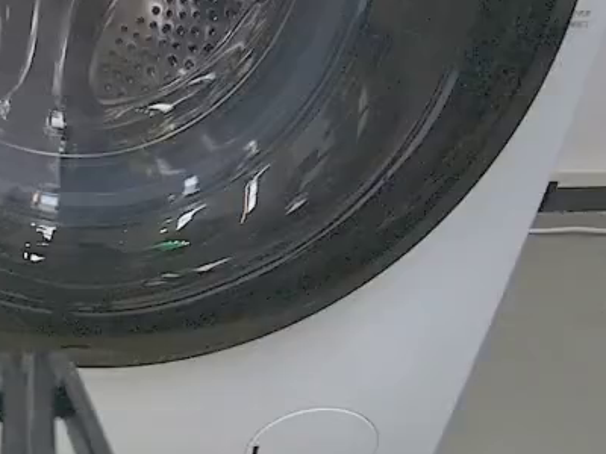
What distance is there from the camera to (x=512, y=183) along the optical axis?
0.560m

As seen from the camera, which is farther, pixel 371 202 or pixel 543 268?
pixel 543 268

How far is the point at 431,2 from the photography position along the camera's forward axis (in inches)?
17.56

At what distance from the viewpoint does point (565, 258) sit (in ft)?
3.914

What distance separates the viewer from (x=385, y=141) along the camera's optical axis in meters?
0.472

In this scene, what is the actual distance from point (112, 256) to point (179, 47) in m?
0.139

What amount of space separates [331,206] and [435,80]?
87mm

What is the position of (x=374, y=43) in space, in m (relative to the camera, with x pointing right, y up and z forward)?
(0.035, 0.102, 0.466)

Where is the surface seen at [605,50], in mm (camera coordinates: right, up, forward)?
(372, 223, 1168)

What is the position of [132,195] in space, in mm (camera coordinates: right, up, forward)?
(-114, 23, 504)

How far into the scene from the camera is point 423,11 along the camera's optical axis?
44.8cm

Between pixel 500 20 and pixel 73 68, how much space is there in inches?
9.53

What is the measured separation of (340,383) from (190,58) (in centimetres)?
28.8

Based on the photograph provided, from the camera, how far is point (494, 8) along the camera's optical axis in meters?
0.449

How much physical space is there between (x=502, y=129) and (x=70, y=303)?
272 millimetres

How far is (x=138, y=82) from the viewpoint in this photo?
489 millimetres

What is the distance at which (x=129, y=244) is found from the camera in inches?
18.97

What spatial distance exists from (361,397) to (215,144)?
0.256m

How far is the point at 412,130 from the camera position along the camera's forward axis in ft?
1.545
